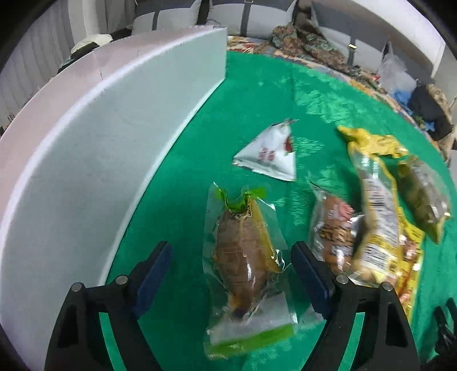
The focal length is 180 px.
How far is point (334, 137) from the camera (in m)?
0.20
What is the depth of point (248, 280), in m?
0.10
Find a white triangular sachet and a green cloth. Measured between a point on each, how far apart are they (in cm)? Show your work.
White triangular sachet: pixel (271, 151), depth ≈ 13.9 cm
Green cloth: pixel (257, 94), depth ≈ 23.0 cm
Offset across the image ≈ 11.6 cm
Depth offset = 23.0 - 13.9 = 9.1 cm
Total distance = √(offset across the image² + depth offset²) = √(11.6² + 9.1²) = 14.7 cm
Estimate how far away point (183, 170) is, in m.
0.16
